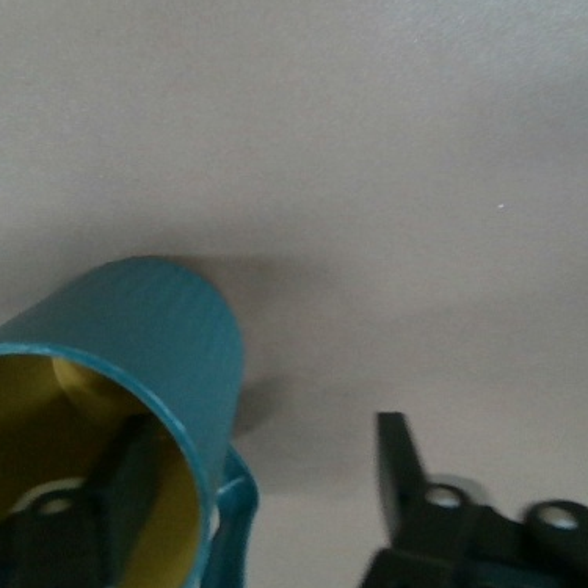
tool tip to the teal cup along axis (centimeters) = 3.0
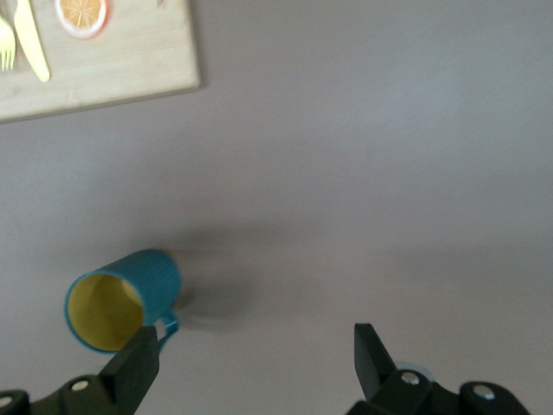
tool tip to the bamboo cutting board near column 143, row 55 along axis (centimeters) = 22.0
